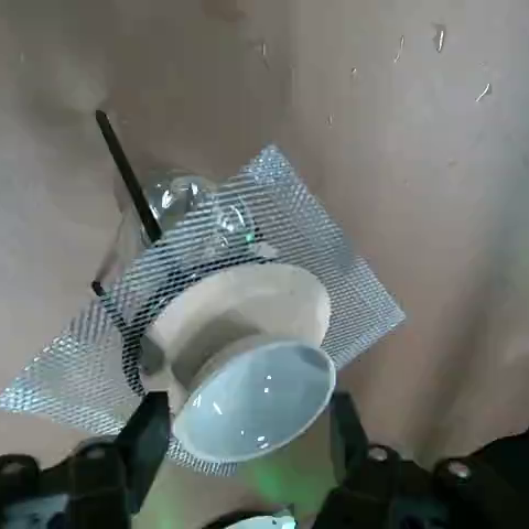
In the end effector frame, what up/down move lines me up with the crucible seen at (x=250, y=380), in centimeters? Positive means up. 1.3
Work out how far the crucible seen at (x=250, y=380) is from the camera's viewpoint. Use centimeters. 14.9
